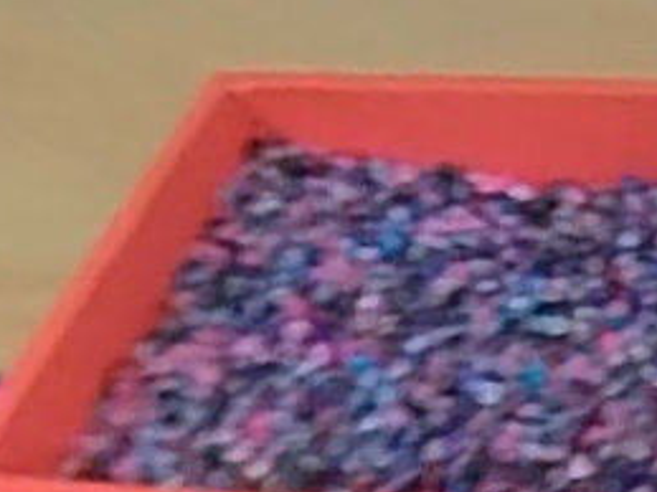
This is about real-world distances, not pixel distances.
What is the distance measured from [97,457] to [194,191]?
0.155 meters

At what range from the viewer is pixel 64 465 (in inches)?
19.48

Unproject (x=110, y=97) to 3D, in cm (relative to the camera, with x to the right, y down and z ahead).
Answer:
(-10.2, -7.0, 76.6)

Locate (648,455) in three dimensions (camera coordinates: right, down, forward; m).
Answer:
(0.097, 0.064, 0.473)

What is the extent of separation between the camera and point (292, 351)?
0.540 meters

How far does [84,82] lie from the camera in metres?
0.769

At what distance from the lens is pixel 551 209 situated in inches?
22.85

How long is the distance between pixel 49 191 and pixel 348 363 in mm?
233

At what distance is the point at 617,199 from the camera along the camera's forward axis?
574 millimetres

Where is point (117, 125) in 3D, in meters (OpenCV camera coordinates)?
(-0.096, -0.056, 0.751)

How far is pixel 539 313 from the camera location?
54.5cm

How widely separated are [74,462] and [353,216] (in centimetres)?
15.0

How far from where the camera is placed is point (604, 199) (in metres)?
0.574

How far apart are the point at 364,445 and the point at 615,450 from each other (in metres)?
0.076

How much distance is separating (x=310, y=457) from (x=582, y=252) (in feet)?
0.460

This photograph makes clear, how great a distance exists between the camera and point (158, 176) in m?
0.616

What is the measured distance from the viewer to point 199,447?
1.619ft

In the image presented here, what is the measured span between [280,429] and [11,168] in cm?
27.8

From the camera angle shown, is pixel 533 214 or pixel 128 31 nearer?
pixel 533 214
